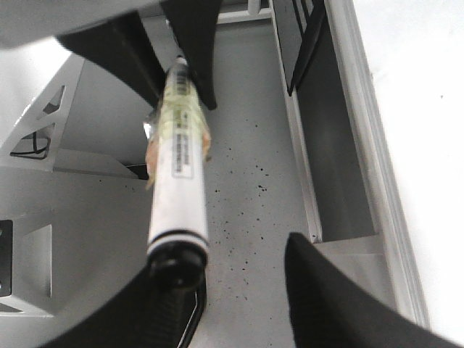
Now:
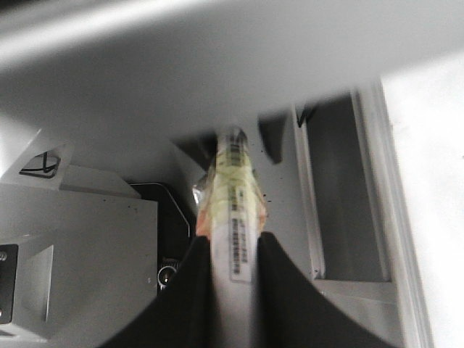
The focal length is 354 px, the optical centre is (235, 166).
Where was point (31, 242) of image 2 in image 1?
[27, 219]
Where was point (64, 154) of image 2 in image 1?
[53, 135]
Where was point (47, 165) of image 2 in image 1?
[38, 148]
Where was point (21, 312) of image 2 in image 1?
[22, 285]
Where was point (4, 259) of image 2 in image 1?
[0, 234]
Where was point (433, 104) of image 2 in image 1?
[411, 47]
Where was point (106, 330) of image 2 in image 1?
hidden
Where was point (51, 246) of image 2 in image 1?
[49, 225]
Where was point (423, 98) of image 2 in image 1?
[402, 43]
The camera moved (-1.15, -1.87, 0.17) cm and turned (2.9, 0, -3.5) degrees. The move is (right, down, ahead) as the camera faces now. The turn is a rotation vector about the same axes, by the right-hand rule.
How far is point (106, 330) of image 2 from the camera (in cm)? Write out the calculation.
Same point in image 1: hidden, so can't triangulate
Depth by eye ~ 63.3 cm
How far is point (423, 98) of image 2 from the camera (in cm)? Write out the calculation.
Same point in image 1: (402, 43)
Lens distortion: small
With the camera's turn undone = (402, 43) rotated by (-2.9, 0, 3.5) degrees = (406, 73)
Shift in y = 73 - 98 = -25 px
Pixels from centre = 73 - 166 = -93 px
Depth = (focal length * move down - pixels from centre * move ahead) / shift = (354 * (-1.87) - (-93) * 0.17) / (-25) = (-661.98 - (-15.81)) / (-25) = -646.17 / (-25) = 25.8 cm
